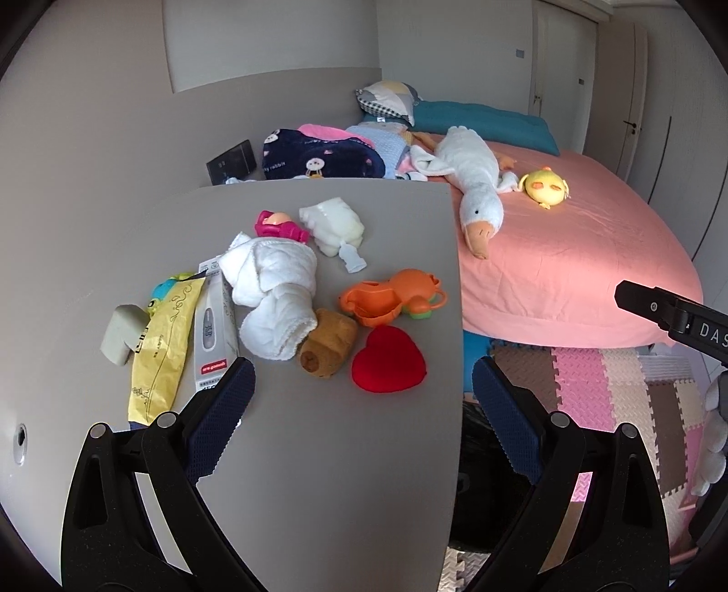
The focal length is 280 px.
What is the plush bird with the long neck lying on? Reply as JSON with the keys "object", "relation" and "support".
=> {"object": "plush bird with the long neck", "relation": "on", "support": "bed"}
Give me the range from the camera to the red heart cushion at (389, 364). [cm] A rough figure will do. Answer in a sentence.
=> The red heart cushion at (389, 364) is at a depth of 17 centimeters.
Could you estimate how far the white thermometer box at (214, 335) is from the camera? [cm] A rough figure will do. Answer in a sentence.
=> The white thermometer box at (214, 335) lies at roughly 18 centimeters from the camera.
Depth-wise, the brown plush at (328, 351) or the orange plastic toy at (391, 296): which comes first? Answer in a sentence.
=> Of the brown plush at (328, 351) and the orange plastic toy at (391, 296), the one in front from the camera's view is the brown plush.
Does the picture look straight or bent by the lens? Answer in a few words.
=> Bent, with wide-angle distortion
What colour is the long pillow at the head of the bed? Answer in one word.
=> Teal
